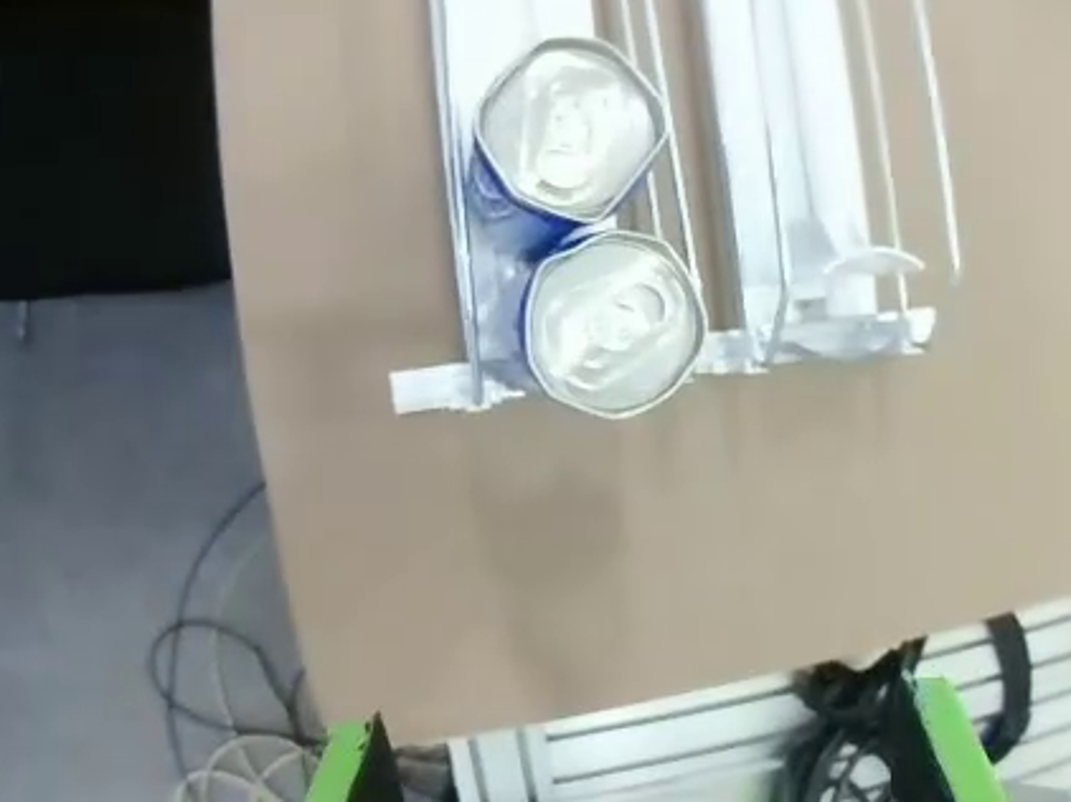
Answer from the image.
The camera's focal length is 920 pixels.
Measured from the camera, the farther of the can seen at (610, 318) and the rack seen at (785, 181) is the rack.
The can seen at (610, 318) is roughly 5 cm across.
